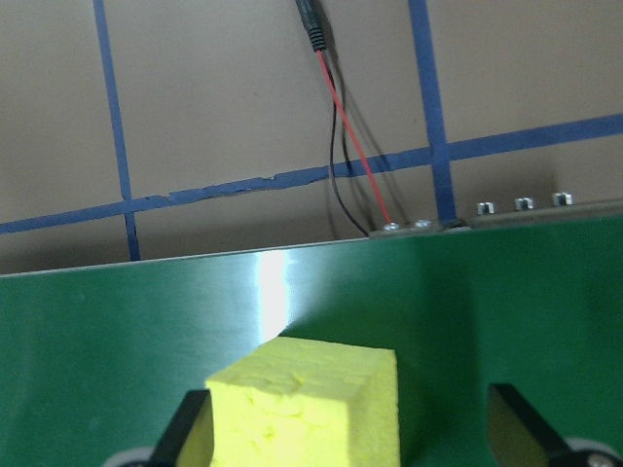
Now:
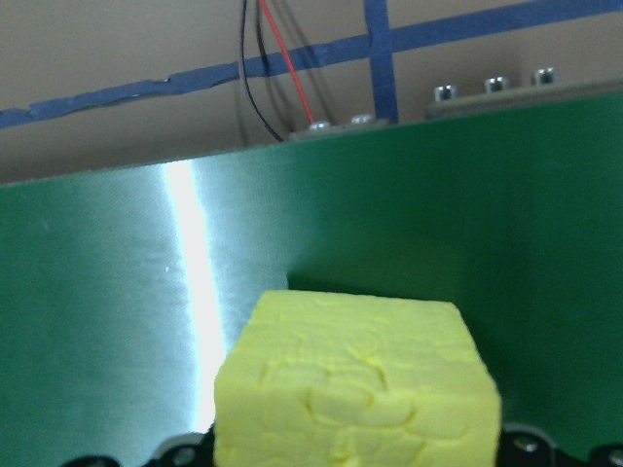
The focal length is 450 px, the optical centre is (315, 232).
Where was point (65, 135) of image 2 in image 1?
[199, 217]
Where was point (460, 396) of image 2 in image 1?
moved
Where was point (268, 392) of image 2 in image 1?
moved
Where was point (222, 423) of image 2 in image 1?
moved
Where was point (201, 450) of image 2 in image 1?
on the gripper
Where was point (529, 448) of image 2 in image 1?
on the gripper
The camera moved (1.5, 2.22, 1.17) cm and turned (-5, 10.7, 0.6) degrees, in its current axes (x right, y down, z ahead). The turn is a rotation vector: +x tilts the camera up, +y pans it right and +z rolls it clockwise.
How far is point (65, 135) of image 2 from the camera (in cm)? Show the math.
In image 1: (199, 217)
Lens distortion: small
Without the rotation = (199, 217) rotated by (5, -10.7, -0.6) degrees = (102, 177)
Disparity in y = 177 − 135 = 42 px
Pixels from centre = 177 − 232 = -55 px
Depth = (focal length × move down − pixels from centre × move ahead) ÷ disparity = (450 × 2.22 − (-55) × 1.17) ÷ 42 = (999 − (-64.35)) ÷ 42 = 1063.35 ÷ 42 = 25.3 cm
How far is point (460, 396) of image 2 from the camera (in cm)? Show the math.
In image 1: it moved, so can't triangulate
Depth ≈ 8.7 cm
